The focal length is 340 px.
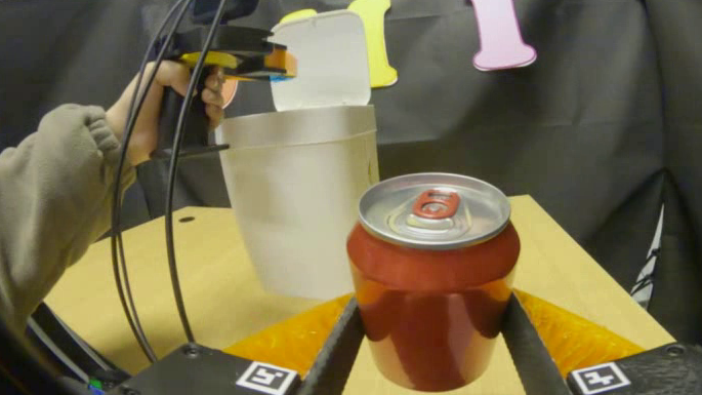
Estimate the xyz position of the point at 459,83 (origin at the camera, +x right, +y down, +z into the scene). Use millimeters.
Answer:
(265, -323, 740)

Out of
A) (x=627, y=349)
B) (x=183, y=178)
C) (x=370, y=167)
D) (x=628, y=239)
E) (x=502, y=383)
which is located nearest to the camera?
(x=627, y=349)

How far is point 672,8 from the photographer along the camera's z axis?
332 millimetres

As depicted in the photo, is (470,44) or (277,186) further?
(470,44)

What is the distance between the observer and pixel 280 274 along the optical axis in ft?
1.55

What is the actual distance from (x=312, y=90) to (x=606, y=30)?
0.75m

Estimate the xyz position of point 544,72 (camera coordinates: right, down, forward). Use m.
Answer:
(0.471, -0.349, 0.651)

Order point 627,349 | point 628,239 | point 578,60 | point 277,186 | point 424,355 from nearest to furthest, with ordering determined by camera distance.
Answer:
1. point 627,349
2. point 424,355
3. point 277,186
4. point 578,60
5. point 628,239

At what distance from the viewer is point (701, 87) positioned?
1.123 feet

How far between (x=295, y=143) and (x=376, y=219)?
30.0cm

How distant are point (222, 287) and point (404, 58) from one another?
0.74 meters

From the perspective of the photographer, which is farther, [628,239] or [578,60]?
[628,239]

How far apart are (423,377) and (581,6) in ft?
3.10

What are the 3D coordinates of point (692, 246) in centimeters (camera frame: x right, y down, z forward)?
(81.9, 19.6, 47.3)

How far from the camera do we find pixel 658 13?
1.275ft

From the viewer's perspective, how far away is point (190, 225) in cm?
91.2

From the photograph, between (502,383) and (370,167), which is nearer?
(502,383)

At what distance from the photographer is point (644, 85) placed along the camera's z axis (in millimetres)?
521

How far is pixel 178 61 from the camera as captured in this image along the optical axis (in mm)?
237

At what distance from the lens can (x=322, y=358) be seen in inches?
3.91

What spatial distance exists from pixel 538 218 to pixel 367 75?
47.6 cm

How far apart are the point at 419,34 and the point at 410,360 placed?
860 mm

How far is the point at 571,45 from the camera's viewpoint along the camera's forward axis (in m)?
0.60
